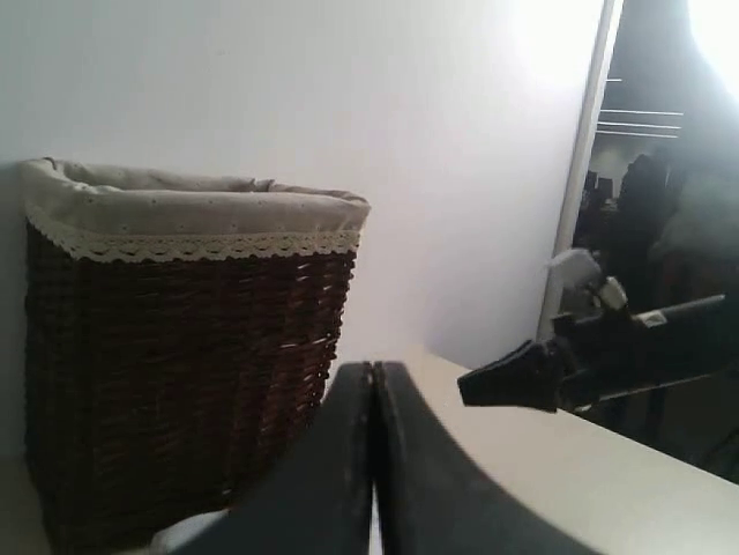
- Am I, at my fingertips, closer than 210 millimetres to the basket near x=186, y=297?
- No
